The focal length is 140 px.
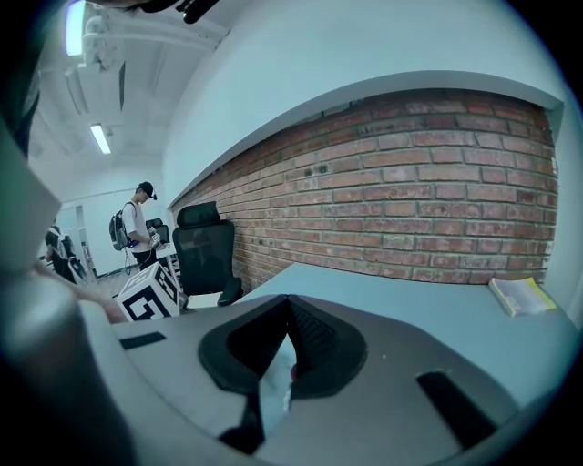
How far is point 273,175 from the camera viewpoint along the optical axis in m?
0.702

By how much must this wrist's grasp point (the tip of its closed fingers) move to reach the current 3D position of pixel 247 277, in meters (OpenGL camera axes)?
(-0.356, -0.358, -0.989)

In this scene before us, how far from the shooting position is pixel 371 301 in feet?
1.187

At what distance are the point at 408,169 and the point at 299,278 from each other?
582 millimetres

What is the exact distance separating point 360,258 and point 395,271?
0.149 meters

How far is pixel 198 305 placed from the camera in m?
0.721

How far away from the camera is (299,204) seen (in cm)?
64.5

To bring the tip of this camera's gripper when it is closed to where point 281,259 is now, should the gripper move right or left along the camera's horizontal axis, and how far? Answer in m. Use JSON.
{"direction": "left", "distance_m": 0.048}

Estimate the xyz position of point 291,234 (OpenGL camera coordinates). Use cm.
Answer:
(0.8, -3.0, -70.9)

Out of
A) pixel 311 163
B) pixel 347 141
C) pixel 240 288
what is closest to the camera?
pixel 347 141

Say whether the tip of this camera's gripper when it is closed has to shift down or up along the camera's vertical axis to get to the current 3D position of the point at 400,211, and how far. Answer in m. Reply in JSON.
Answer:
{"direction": "up", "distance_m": 0.111}

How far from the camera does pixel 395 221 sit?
414mm

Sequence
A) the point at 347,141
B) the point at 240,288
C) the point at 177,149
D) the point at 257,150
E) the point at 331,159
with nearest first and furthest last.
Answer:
1. the point at 347,141
2. the point at 331,159
3. the point at 240,288
4. the point at 257,150
5. the point at 177,149

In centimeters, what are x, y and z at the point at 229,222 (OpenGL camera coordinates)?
(-43.3, 4.2, -92.4)

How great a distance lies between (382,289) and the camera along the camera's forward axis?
401mm

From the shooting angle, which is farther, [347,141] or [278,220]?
[278,220]

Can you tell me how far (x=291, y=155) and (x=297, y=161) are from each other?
5.1cm

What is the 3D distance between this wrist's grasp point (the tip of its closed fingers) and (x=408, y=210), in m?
0.503

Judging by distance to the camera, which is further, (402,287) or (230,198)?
(230,198)

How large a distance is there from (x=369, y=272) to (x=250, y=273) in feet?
2.851

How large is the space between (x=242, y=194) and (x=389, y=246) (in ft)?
2.902

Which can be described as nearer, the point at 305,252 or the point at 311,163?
the point at 311,163

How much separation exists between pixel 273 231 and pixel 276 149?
0.448 m

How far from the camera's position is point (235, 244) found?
1097 millimetres

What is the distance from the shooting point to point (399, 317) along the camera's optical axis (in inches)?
10.75

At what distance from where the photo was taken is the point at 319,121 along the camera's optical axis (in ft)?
1.612

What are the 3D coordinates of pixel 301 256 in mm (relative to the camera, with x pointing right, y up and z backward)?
(55, -144, -701)
